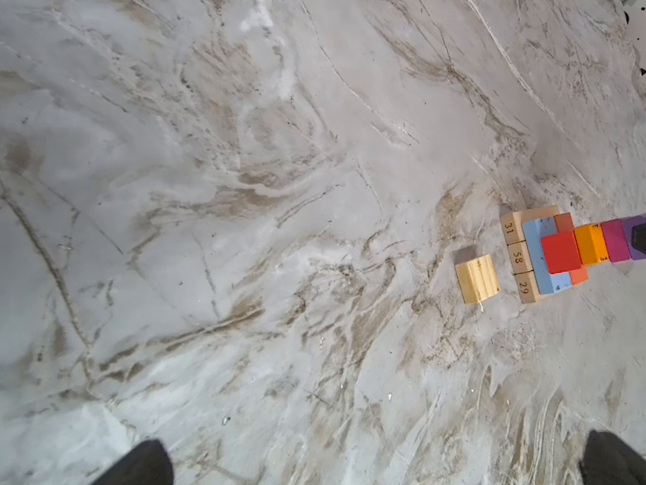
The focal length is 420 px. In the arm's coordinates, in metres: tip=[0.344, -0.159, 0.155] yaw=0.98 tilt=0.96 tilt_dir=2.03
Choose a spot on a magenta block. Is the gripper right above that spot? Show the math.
Magenta block: at (612, 229)
Where the gripper would land: (204, 419)
Offset right in the picture ≈ 0.265 m
Offset up in the picture ≈ 0.115 m
Picture right, in the arm's axes = (cos(yaw), sin(yaw)) = (cos(0.98), sin(0.98)) = (0.557, 0.830)
Picture up, in the arm's axes = (-sin(yaw), cos(yaw)) = (-0.830, 0.557)
Move = offset right × picture right + offset up × picture up = 0.265 × (0.557, 0.830) + 0.115 × (-0.830, 0.557) = (0.052, 0.284) m
Target = tip + move = (0.344, -0.159) + (0.052, 0.284) = (0.396, 0.125) m
Length of the move = √(0.052² + 0.284²) = 0.289 m
Lined up (within 0.02 m)? 0.289 ≥ 0.02, so no
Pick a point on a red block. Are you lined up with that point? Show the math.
Red block: at (562, 255)
Where the gripper would land: (204, 419)
Offset right in the picture ≈ 0.255 m
Offset up in the picture ≈ 0.103 m
Picture right, in the arm's axes = (cos(yaw), sin(yaw)) = (cos(0.98), sin(0.98)) = (0.557, 0.830)
Picture up, in the arm's axes = (-sin(yaw), cos(yaw)) = (-0.830, 0.557)
Move = offset right × picture right + offset up × picture up = 0.255 × (0.557, 0.830) + 0.103 × (-0.830, 0.557) = (0.057, 0.269) m
Target = tip + move = (0.344, -0.159) + (0.057, 0.269) = (0.401, 0.110) m
Length of the move = √(0.057² + 0.269²) = 0.275 m
Lined up (within 0.02 m)? 0.275 ≥ 0.02, so no
